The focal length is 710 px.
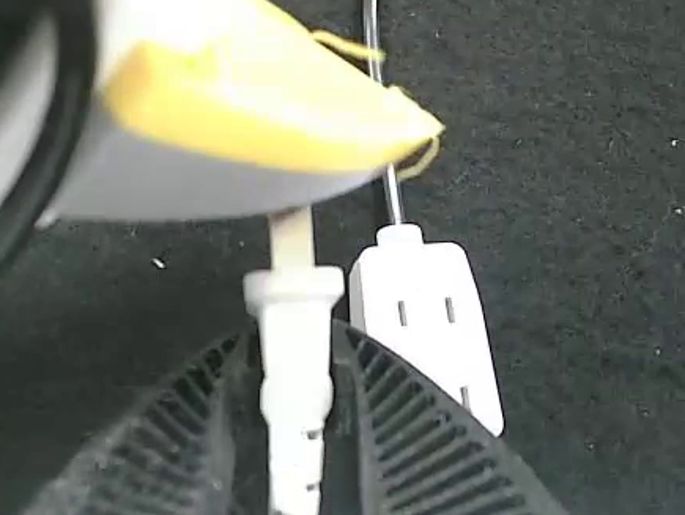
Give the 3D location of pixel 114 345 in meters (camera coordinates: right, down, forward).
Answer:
(-0.055, 0.021, 0.174)

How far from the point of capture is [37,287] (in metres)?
0.174

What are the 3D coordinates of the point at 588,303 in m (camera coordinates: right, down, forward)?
(0.070, 0.013, 0.203)

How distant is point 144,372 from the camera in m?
0.173

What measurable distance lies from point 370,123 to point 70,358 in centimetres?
10.6

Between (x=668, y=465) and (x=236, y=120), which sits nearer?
(x=236, y=120)

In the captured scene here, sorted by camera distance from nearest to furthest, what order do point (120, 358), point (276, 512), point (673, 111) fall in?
1. point (276, 512)
2. point (120, 358)
3. point (673, 111)

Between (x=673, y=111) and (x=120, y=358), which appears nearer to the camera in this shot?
(x=120, y=358)

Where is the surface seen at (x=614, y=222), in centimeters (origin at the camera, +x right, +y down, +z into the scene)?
(8.1, -1.0, 21.3)

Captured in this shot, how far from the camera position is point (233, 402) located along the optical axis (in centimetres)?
10.9

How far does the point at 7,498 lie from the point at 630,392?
6.25 inches

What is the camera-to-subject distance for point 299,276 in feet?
0.378

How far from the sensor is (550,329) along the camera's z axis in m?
0.198

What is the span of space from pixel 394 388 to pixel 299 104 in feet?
0.155

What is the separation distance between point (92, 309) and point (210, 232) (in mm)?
35

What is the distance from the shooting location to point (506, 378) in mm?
191

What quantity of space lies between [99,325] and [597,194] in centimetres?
14.6

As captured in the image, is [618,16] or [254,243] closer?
[254,243]

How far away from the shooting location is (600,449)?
0.625ft

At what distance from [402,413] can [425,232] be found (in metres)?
0.103

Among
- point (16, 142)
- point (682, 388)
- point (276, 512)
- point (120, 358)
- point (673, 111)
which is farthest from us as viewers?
point (673, 111)

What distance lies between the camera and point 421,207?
202 mm

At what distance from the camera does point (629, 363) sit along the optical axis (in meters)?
0.200
